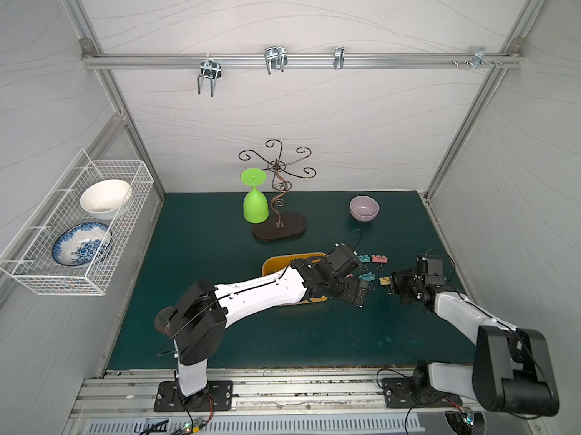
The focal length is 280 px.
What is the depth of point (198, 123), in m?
1.008
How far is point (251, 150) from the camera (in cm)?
90.8
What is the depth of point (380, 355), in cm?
82.3
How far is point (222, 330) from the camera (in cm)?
43.7
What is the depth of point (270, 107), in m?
0.956
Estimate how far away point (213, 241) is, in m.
1.123
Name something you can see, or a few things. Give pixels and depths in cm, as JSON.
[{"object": "green plastic goblet", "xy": [256, 208], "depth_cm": 88.5}, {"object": "bronze wire cup stand", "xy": [280, 224], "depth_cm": 110.9}, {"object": "pink binder clip", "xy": [379, 260], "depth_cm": 100.7}, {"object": "round black controller board", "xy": [471, 425], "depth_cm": 72.3}, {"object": "lilac small bowl", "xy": [363, 208], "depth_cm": 116.6}]
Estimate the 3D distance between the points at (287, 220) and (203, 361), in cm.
69.4
